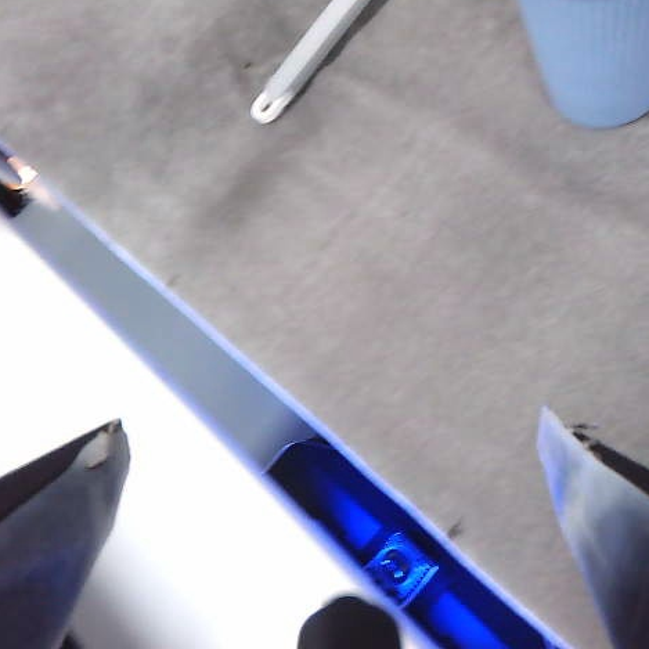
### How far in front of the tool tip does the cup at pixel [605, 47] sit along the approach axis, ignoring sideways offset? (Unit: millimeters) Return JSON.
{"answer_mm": 161}

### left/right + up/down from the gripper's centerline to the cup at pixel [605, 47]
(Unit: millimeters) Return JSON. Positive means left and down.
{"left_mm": -109, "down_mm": -82}

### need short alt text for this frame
Gripper view of a grey cloth surface with a glowing white panel and part of a blue cup.

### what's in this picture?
A gripper's two pointed fingers are over a grey cloth surface, with a bright white panel and blue-lit slot between them, and a light blue cup and a pale handle at the top.

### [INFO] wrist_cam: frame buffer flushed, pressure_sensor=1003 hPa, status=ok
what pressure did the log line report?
It reported 1003 hPa.

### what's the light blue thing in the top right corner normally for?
holding drinks

